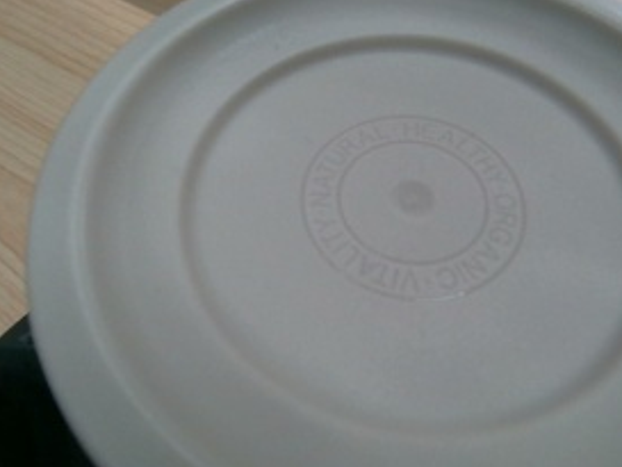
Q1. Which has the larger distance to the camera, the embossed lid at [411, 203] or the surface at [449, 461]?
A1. The embossed lid at [411, 203]

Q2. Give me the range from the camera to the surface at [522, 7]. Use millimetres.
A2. ~93 millimetres

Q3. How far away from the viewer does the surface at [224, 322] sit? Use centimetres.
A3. ~7.0 centimetres

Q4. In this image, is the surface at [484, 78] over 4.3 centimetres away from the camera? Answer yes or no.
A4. Yes

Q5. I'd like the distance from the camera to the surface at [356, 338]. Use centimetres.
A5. ~7.1 centimetres

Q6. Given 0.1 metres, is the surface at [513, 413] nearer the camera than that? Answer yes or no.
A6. Yes

